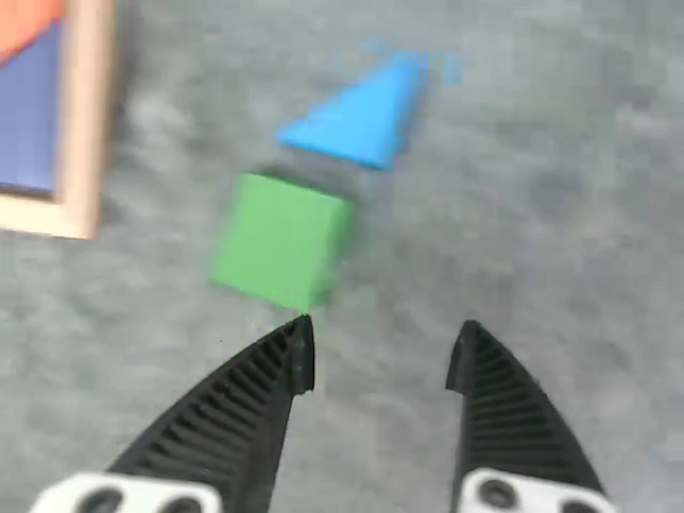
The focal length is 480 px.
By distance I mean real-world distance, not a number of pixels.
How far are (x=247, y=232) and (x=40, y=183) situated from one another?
67 mm

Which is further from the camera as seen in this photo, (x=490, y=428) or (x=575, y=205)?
(x=575, y=205)

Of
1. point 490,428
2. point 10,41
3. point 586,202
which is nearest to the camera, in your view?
point 490,428

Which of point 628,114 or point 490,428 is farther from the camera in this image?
point 628,114

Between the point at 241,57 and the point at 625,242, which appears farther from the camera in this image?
the point at 625,242

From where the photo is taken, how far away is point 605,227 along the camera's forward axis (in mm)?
160

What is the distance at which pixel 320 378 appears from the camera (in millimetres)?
173

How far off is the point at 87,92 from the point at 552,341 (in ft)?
0.551

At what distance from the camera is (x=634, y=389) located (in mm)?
179

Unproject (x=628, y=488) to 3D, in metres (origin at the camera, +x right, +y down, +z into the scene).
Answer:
(0.110, 0.093, 0.193)

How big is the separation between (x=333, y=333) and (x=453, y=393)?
50mm

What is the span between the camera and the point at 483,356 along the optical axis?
11.3 cm

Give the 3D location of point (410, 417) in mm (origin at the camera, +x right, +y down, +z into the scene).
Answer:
(22, 60, 179)

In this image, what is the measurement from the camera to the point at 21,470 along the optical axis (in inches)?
7.09

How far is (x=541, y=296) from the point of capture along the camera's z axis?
0.167 metres

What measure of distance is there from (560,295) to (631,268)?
25mm

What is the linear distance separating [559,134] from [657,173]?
0.117ft

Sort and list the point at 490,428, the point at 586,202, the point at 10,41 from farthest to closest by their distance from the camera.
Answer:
the point at 586,202, the point at 10,41, the point at 490,428

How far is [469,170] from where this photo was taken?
153mm

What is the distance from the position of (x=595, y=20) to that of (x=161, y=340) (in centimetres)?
17.0

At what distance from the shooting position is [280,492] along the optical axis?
7.30 inches

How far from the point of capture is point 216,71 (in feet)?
0.465

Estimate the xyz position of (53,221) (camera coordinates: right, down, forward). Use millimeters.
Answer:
(-89, -11, 144)
